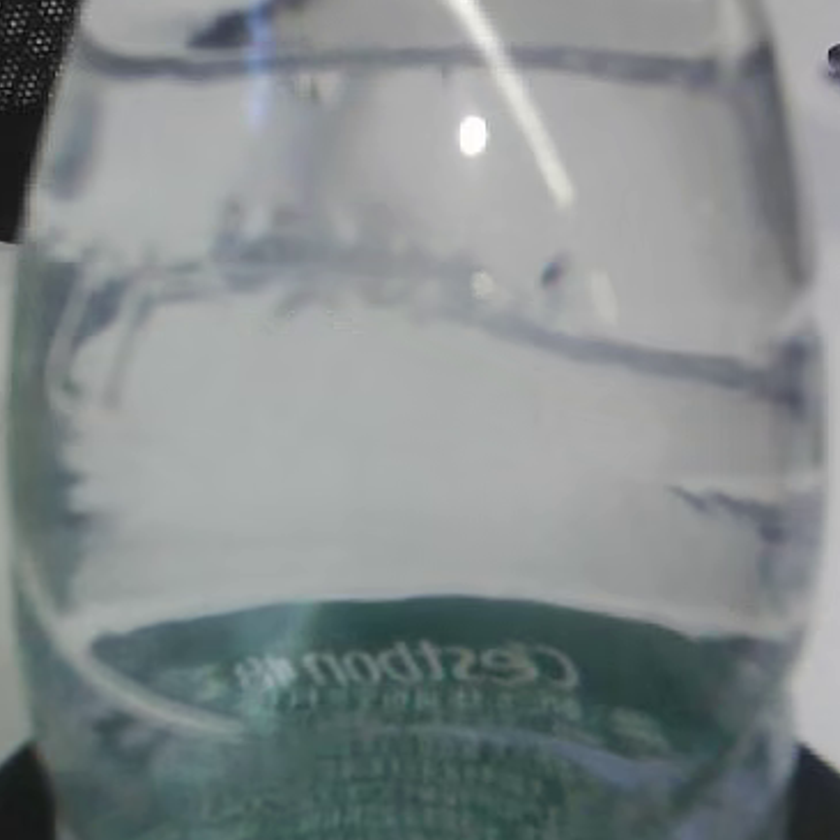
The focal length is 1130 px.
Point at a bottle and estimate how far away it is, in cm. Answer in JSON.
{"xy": [415, 459], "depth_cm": 24.9}
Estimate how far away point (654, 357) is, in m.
0.279
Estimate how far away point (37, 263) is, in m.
0.293
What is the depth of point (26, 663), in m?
0.207
